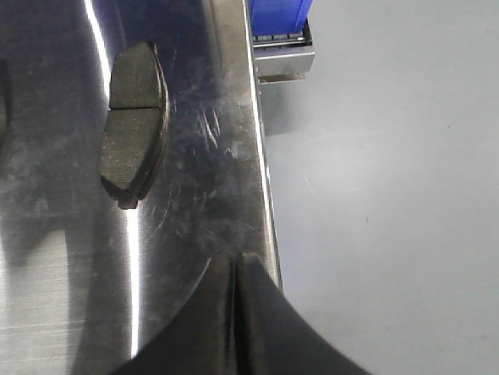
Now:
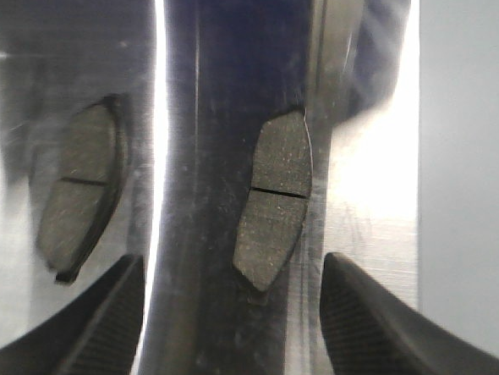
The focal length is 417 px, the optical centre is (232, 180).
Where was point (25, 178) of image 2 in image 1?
out of view
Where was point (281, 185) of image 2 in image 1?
[135, 101]
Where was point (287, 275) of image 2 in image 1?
[150, 177]
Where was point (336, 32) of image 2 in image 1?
out of view
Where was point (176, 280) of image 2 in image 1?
[53, 205]
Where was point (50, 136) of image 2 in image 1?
out of view
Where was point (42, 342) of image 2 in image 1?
on the gripper
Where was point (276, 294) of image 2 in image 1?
[144, 196]
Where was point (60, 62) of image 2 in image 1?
out of view
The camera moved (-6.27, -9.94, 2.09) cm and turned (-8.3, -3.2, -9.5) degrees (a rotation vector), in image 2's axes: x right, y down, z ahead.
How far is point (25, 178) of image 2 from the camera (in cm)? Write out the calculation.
In image 1: out of view, so can't triangulate
Estimated depth ≈ 27.5 cm
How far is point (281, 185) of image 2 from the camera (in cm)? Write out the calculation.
In image 1: (135, 101)
Lens distortion: small
Without the rotation = (135, 101) rotated by (8.3, 3.2, 9.5) degrees = (176, 24)
Shift in y = 24 − 185 = -161 px
Pixels from centre = 24 − 180 = -156 px
Depth = (focal length × move down − pixels from centre × move ahead) ÷ shift = (417 × (-9.94) − (-156) × 2.09) ÷ (-161) = (-4144.98 − (-326.04)) ÷ (-161) = -3818.94 ÷ (-161) = 23.7 cm
